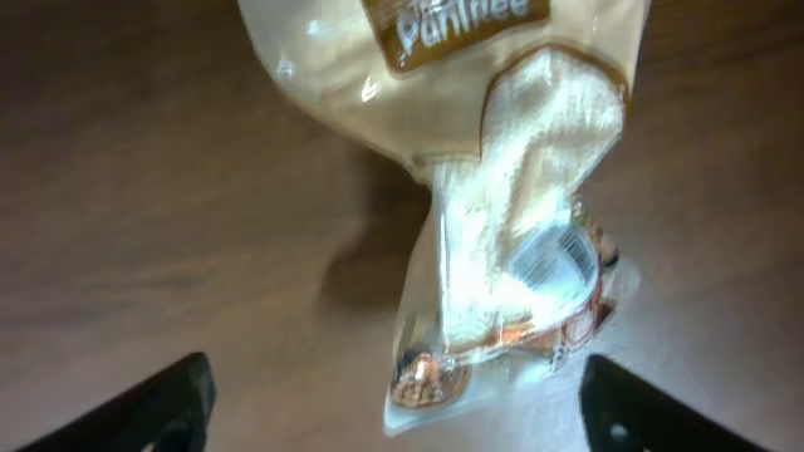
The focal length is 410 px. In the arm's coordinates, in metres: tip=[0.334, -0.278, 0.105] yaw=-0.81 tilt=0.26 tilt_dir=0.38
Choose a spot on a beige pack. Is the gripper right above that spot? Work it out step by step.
Beige pack: pixel (475, 86)
Where the gripper would land: (377, 252)
Offset right in the picture ≈ 0.037 m
Offset up in the picture ≈ 0.075 m
Picture right, in the arm's axes = (cos(yaw), sin(yaw)) = (cos(-0.81), sin(-0.81)) = (0.689, -0.724)
Picture up, in the arm's axes = (-sin(yaw), cos(yaw)) = (0.724, 0.689)
Move = offset right · picture right + offset up · picture up = 0.037 · (0.689, -0.724) + 0.075 · (0.724, 0.689) = (0.080, 0.025) m
Target = tip + move = (0.334, -0.278) + (0.080, 0.025) = (0.414, -0.253) m
Length of the move = √(0.080² + 0.025²) = 0.084 m
Lined up (within 0.02 m)? 0.084 ≥ 0.02, so no
